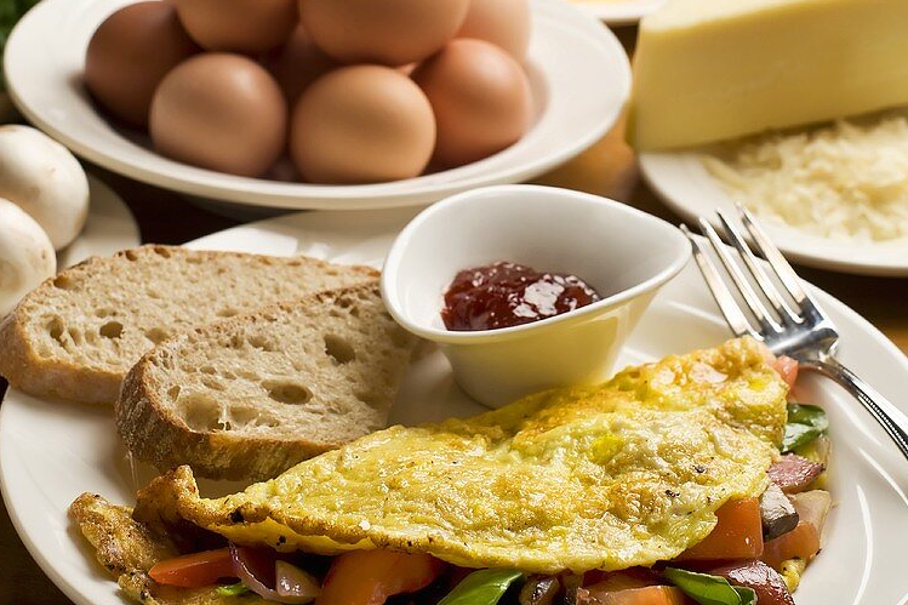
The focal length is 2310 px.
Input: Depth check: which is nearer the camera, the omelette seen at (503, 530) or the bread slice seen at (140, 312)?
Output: the omelette
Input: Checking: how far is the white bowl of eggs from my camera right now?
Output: about 82.3 cm
